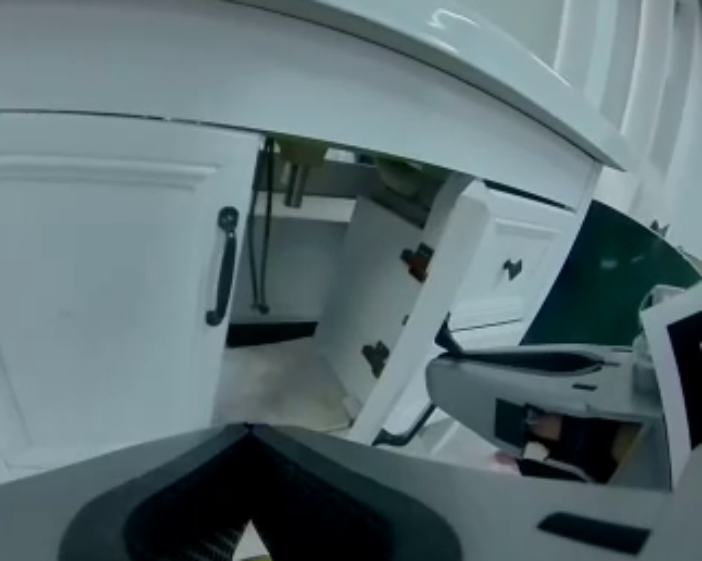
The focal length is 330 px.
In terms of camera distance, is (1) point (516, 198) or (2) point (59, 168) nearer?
(2) point (59, 168)

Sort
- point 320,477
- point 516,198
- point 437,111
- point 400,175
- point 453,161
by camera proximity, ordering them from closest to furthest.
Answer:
1. point 320,477
2. point 437,111
3. point 453,161
4. point 516,198
5. point 400,175

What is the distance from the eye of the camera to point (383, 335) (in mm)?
552

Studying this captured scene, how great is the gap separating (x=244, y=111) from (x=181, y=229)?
0.364ft

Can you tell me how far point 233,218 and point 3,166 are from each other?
7.59 inches

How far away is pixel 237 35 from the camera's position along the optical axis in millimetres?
194

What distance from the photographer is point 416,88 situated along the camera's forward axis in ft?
0.966

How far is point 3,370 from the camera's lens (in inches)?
8.05

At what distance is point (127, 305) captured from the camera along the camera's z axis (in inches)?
9.91

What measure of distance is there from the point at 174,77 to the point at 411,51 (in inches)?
7.98

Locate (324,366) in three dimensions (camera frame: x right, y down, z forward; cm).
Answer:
(-5.1, 18.3, 69.5)

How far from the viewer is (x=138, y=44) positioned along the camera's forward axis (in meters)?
0.159

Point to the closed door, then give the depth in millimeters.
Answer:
(77, 288), 218 millimeters

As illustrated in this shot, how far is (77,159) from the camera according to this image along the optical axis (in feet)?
0.568

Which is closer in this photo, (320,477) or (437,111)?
(320,477)

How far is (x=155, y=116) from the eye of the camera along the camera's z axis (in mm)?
192

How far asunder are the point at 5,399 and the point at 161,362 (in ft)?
0.626

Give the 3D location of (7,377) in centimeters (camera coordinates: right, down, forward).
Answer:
(-33.8, 11.0, 21.0)
